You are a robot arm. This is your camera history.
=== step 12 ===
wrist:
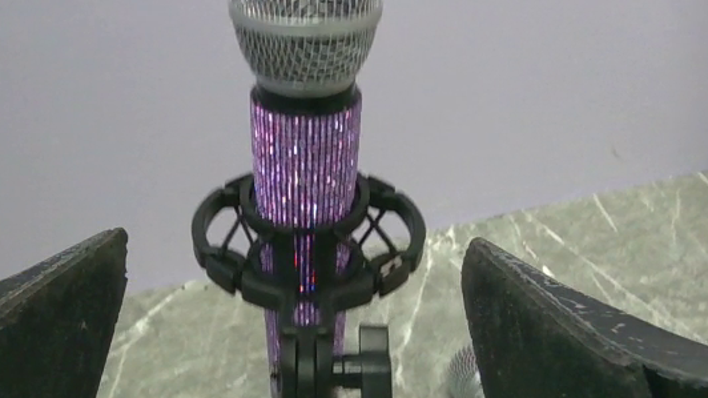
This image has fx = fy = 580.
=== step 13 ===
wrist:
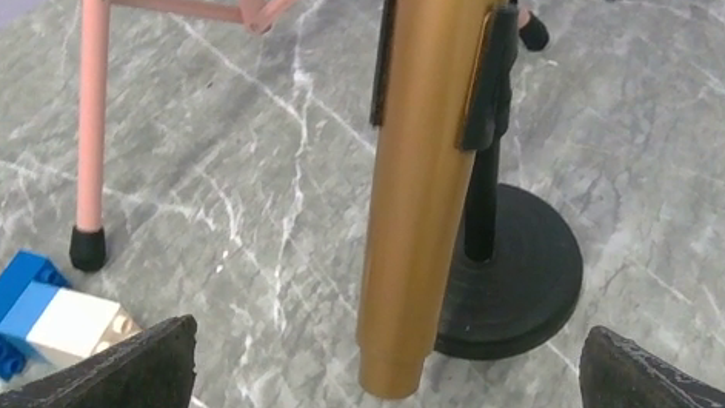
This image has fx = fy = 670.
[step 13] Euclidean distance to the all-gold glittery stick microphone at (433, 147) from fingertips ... 8.0 centimetres.
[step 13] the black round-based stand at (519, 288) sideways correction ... Right by 6.3 centimetres.
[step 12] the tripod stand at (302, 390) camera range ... 17.0 centimetres.
